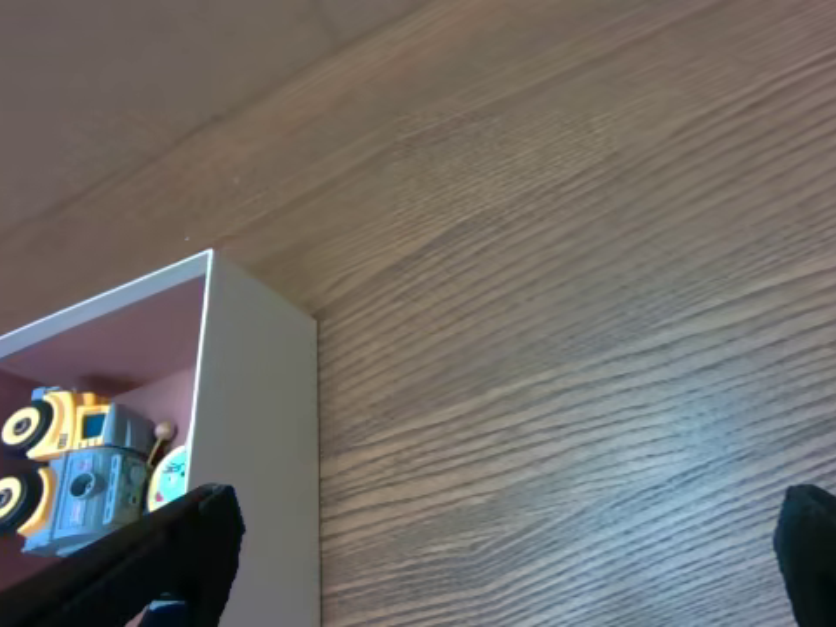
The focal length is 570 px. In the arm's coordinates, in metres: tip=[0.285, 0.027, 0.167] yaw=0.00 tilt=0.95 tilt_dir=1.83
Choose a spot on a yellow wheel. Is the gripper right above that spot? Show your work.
Yellow wheel: at (11, 498)
Going straight down, the gripper lands at: (636, 570)
Error right in the image ≈ -0.330 m
Error up in the image ≈ 0.033 m
Image right, in the arm's axes = (cos(yaw), sin(yaw)) = (cos(0.00), sin(0.00)) = (1.000, 0.000)
Image up, in the arm's axes = (-sin(yaw), cos(yaw)) = (0.000, 1.000)
Move = error right × image right + error up × image up = -0.330 × (1.000, 0.000) + 0.033 × (0.000, 1.000) = (-0.330, 0.033) m
New position = tip + move = (0.285, 0.027) + (-0.330, 0.033) = (-0.045, 0.060) m
Distance to move = √((-0.330)² + 0.033²) = 0.332 m
Lined up (within 0.02 m)? 0.332 ≥ 0.02, so no
